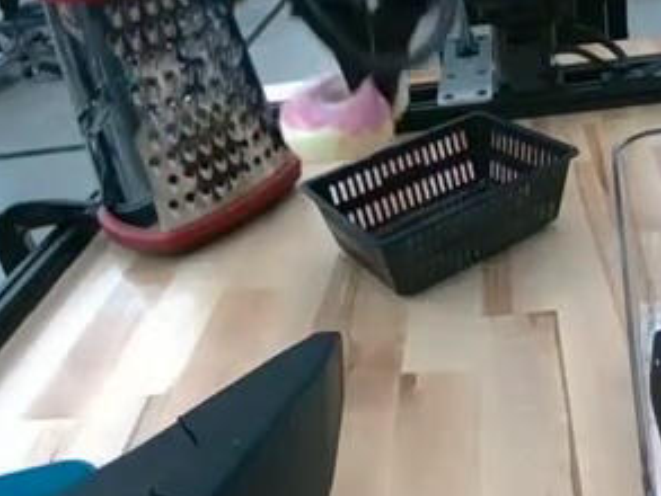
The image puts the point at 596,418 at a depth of 33.7 cm.
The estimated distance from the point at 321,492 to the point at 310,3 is 29.5 cm.
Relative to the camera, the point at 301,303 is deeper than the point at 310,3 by 12.6 cm.
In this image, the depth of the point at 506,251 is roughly 47.0 cm.
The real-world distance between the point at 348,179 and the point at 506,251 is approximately 12.2 cm.
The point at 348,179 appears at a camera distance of 51.5 cm.
